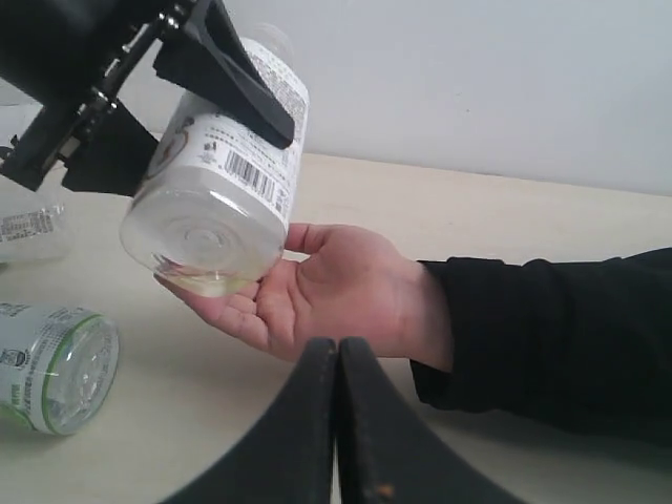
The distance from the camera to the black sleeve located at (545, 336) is 263 millimetres.
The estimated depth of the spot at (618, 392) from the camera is 259 millimetres.
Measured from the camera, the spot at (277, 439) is 76 millimetres away.
